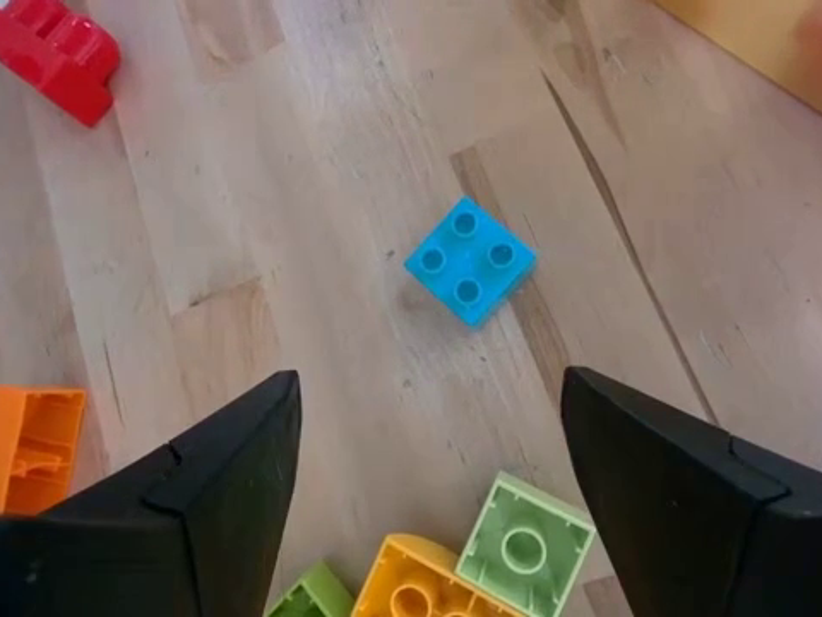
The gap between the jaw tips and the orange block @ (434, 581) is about 0.094 m.
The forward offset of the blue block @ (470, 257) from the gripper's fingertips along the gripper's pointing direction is 0.083 m.
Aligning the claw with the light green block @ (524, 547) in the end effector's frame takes 0.031 m to the right and 0.072 m down.
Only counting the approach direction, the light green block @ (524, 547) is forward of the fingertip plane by 0.036 m.
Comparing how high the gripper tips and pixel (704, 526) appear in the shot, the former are higher.
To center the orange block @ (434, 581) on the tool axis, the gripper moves 0.004 m to the right and 0.087 m down.
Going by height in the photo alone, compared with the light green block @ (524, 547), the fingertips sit higher.
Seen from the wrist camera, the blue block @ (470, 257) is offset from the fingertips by 0.016 m to the right.
